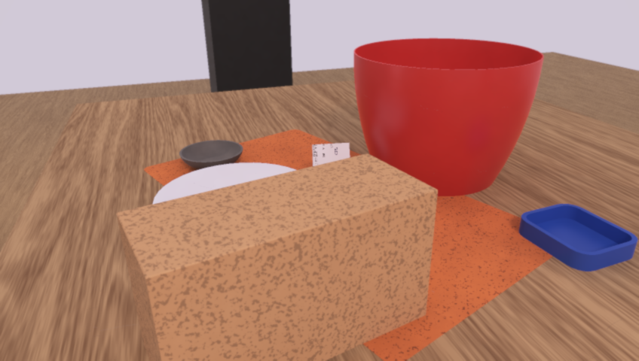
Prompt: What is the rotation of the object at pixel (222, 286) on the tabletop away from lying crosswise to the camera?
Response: 31 deg

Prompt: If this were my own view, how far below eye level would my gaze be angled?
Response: 24 deg

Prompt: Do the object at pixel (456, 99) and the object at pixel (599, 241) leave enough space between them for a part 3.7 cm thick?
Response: yes

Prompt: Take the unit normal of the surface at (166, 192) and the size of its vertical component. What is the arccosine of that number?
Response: 23 deg

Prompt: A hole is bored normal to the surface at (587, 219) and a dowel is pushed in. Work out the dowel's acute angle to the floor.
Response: 0 deg

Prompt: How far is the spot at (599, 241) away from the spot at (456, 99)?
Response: 21.2 cm

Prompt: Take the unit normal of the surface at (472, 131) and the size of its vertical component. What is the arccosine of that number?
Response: 80 deg

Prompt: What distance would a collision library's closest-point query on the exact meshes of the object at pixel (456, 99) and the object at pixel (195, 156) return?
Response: 17.9 cm

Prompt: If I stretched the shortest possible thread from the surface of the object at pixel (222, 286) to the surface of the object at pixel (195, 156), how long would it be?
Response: 28.6 cm

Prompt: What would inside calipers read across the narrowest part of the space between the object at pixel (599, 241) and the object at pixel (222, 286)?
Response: 17.0 cm

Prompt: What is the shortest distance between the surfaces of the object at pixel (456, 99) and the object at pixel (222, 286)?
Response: 14.7 cm

